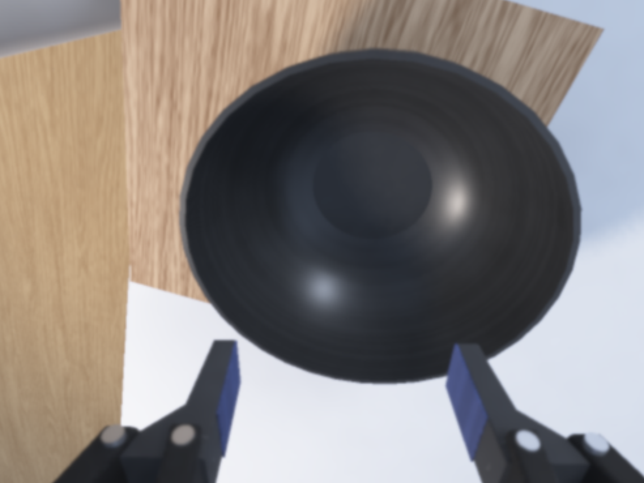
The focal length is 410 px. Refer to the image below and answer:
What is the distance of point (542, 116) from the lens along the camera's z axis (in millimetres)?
231

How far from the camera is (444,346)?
25.1 cm

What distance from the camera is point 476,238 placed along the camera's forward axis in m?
0.252

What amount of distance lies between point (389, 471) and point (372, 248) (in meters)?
0.303

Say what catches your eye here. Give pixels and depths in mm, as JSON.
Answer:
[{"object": "bowl", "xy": [379, 216], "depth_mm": 275}]

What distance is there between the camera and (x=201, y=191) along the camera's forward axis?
21.2 cm

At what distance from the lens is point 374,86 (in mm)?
213

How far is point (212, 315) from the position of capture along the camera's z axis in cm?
35.6

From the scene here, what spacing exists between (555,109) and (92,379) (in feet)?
6.238

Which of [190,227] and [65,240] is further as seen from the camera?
[65,240]

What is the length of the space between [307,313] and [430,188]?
114 millimetres

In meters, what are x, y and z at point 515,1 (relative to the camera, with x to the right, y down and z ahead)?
(0.095, -0.118, 0.203)

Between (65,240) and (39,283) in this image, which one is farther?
(39,283)

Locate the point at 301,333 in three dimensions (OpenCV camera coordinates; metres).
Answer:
(-0.014, 0.060, 0.268)

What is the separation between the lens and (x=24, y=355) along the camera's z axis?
164.4 cm

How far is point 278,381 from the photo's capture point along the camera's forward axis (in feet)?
1.294

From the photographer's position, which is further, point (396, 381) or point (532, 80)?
point (396, 381)

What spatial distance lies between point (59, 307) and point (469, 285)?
158.4 centimetres
